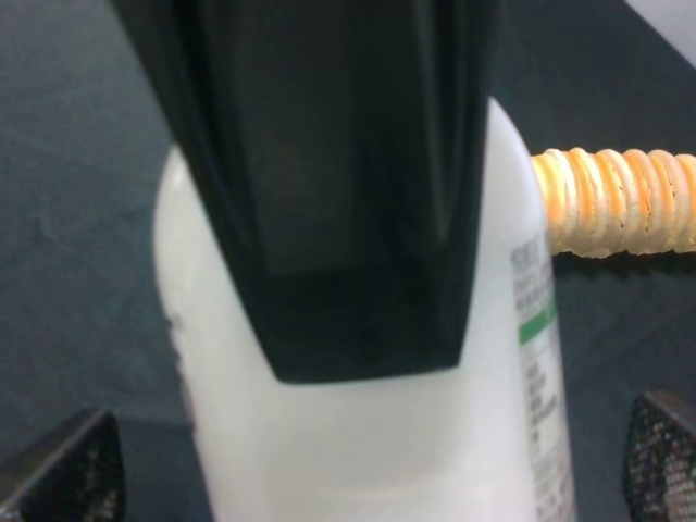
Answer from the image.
what depth is the spot at (91, 191) at Answer: 372 mm
Is the spot at (604, 422) in excess of 200 mm from the lens? (Y/N) Answer: Y
How far is the spot at (35, 94) from me, looking through this camera? Answer: 398 mm
Nearer to camera: the spot at (600, 40), or the spot at (616, 394)? Answer: The spot at (616, 394)
what is distance of the spot at (52, 421) to the camera Answer: 312 mm
Give me the depth of the spot at (88, 201). Answer: 369 mm
